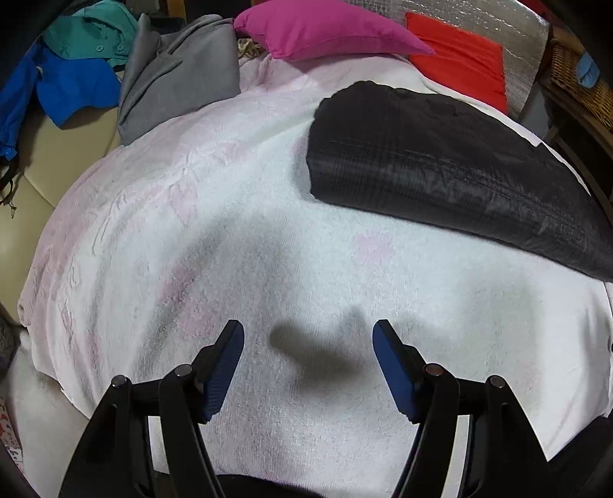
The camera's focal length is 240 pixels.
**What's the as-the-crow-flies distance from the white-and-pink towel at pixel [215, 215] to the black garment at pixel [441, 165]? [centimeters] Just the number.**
17.3

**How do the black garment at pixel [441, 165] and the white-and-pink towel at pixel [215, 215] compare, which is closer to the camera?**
black garment

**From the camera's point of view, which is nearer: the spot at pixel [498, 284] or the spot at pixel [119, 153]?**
spot at pixel [498, 284]

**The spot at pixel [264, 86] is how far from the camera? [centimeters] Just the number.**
36.7

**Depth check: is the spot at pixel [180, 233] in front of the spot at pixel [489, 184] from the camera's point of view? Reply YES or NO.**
NO

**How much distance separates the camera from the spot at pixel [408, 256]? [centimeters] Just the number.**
15.6

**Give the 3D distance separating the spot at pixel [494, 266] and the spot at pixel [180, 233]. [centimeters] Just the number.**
25.7

